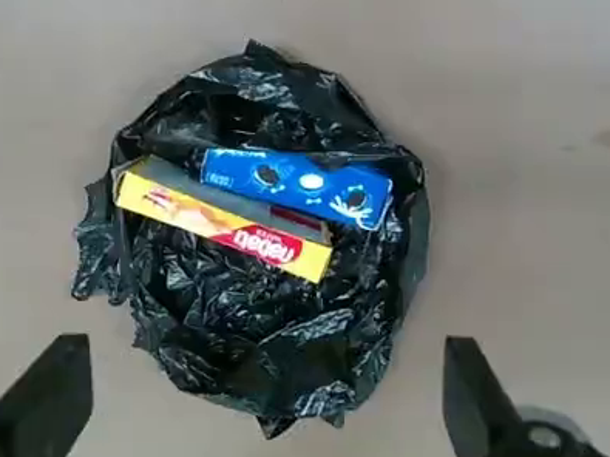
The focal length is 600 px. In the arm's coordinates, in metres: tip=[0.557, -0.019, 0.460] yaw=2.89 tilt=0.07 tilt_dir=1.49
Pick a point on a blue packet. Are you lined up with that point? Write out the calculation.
Blue packet: pixel (352, 196)
Spot straight below the gripper: (294, 125)
Error right in the picture ≈ 0.054 m
Error up in the picture ≈ -0.072 m
Picture right, in the arm's axes = (cos(yaw), sin(yaw)) = (cos(2.89), sin(2.89)) = (-0.969, 0.249)
Picture up, in the arm's axes = (-sin(yaw), cos(yaw)) = (-0.249, -0.969)
Move = error right * picture right + error up * picture up = 0.054 * (-0.969, 0.249) + (-0.072) * (-0.249, -0.969) = (-0.034, 0.083) m
Target = tip + move = (0.557, -0.019) + (-0.034, 0.083) = (0.523, 0.064) m
Distance to move = sqrt((-0.034)^2 + 0.083^2) = 0.090 m
Lined up (within 0.02 m)? 0.090 >= 0.02, so no
